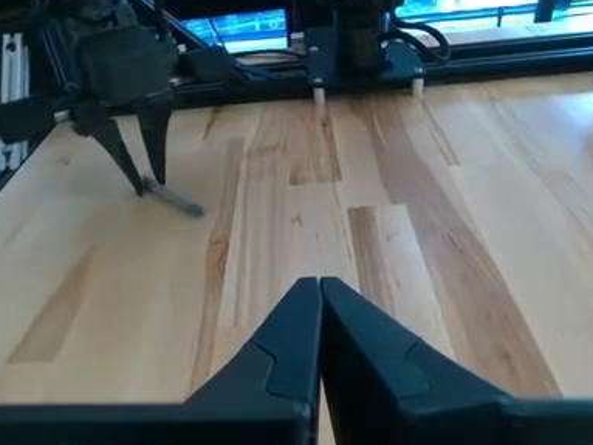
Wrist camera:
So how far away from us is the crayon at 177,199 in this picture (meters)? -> I'd estimate 0.405 metres.
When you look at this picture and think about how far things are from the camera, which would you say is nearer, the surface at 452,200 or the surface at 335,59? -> The surface at 452,200 sits closer.
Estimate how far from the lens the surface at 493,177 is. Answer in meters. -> I'd say 0.401 metres.
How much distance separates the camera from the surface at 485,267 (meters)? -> Its depth is about 0.319 metres.
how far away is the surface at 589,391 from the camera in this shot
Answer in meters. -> 0.246 metres from the camera.
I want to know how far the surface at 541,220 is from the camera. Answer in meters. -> 0.353 metres, roughly.
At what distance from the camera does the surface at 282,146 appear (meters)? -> Its depth is about 0.471 metres.
